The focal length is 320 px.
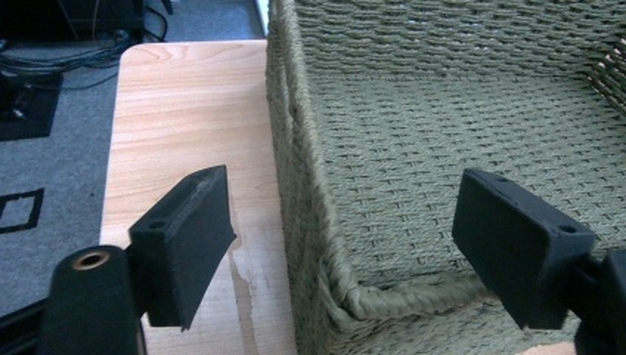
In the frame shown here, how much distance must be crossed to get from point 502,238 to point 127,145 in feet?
0.84

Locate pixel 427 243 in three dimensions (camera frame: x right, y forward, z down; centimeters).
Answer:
(8.0, 22.3, 4.6)

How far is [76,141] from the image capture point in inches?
39.43

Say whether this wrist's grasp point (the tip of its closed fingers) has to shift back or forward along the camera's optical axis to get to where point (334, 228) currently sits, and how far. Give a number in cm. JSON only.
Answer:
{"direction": "back", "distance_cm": 2.6}

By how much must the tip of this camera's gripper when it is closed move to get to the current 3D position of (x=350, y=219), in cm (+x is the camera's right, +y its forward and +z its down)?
(1.7, 11.4, 2.2)

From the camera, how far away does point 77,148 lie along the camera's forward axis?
3.237 feet

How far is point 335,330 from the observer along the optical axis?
0.09 metres

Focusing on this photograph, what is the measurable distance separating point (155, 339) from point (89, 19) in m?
1.47

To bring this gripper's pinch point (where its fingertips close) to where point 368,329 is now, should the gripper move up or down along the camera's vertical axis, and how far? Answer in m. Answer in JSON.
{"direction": "down", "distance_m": 0.034}

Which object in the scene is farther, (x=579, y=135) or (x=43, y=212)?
(x=43, y=212)

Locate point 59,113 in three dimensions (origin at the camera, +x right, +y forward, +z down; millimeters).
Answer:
(-848, 1064, -216)

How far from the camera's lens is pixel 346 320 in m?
0.08

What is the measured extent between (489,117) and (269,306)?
0.27 m

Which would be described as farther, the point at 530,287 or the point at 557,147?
the point at 557,147

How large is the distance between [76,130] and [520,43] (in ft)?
3.95

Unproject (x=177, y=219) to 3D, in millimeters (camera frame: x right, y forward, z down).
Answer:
(-30, 71, 9)

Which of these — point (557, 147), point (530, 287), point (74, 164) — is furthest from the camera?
point (74, 164)

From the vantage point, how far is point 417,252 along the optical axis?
0.22 metres

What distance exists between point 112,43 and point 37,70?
0.28 m

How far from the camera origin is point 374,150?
27.2 centimetres

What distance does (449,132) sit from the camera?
29.6cm

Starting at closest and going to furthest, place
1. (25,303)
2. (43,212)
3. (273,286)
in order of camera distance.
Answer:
(273,286), (25,303), (43,212)

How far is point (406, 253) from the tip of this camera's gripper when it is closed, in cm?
12.5

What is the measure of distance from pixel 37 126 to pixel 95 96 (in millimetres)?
196

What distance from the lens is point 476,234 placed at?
0.09 meters

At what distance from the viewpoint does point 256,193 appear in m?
0.23

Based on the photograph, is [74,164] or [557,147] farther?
[74,164]
